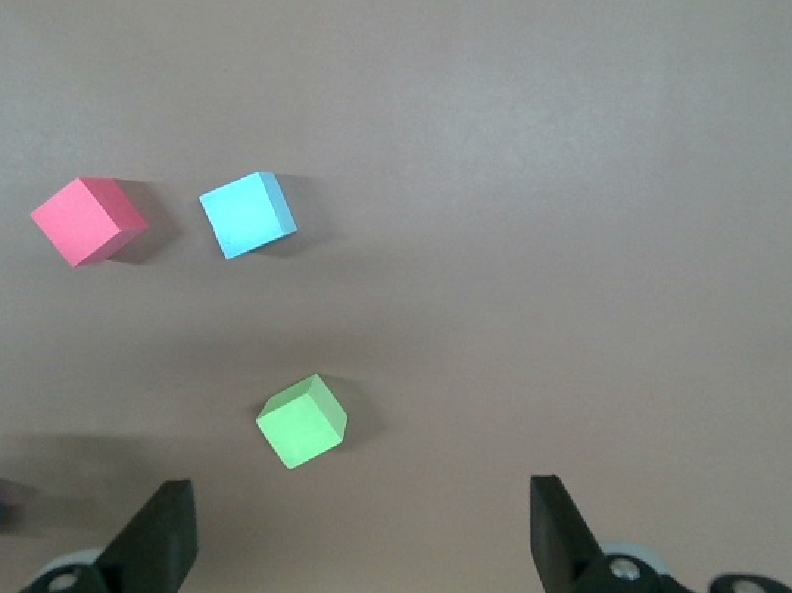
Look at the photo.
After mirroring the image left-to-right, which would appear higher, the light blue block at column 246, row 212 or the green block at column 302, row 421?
The light blue block
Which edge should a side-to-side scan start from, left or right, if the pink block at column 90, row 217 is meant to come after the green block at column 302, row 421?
Right
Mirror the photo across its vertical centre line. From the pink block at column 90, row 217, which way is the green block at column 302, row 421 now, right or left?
Left
